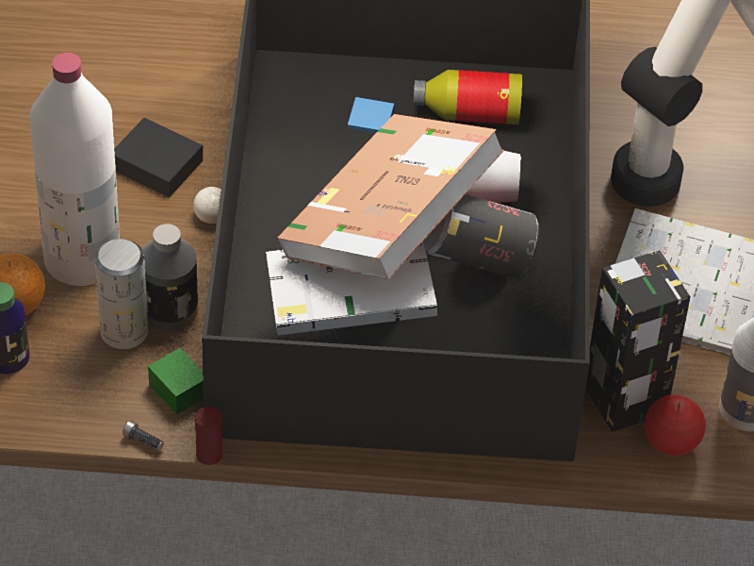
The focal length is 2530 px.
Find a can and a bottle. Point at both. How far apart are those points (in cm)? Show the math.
Can: at (486, 237), depth ≈ 273.2 cm
Bottle: at (73, 172), depth ≈ 272.3 cm
Gap across the image ≈ 45.0 cm
Depth gap = 273.2 - 272.3 = 0.9 cm
Total distance = √(gap across the image² + depth gap²) = √(45.0² + 0.9²) = 45.0 cm
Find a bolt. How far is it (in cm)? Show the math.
Position in the image: (141, 436)
Edge pixels: (124, 426), (163, 446)
Size in the image = √((163 - 124)² + (446 - 426)²) = 44 px
True size ≈ 4.8 cm
Distance = focal length × true size / size in the image = 2530 × 4.8 / 44 = 276.0 cm
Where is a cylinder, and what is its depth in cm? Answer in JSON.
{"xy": [208, 435], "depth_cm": 267.1}
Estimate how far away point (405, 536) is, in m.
3.506
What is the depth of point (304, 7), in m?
3.059
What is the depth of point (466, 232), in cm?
272.5
